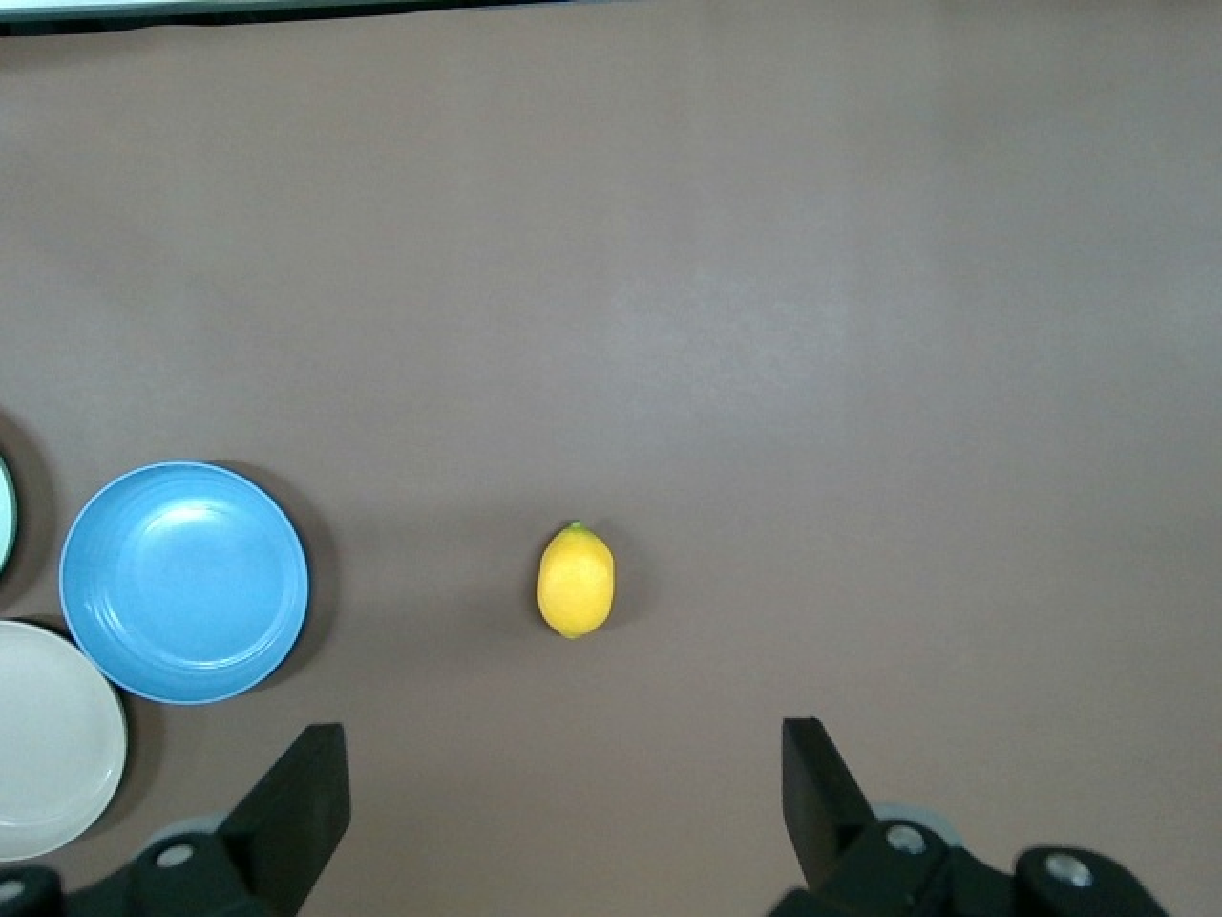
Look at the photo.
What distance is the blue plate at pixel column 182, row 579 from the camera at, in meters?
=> Estimated at 0.604 m.
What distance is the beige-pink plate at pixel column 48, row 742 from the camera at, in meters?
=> Estimated at 0.601 m.
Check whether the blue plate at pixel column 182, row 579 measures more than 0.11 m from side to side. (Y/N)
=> Y
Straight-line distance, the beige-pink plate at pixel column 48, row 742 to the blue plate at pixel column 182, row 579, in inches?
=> I'd say 6.8 in.
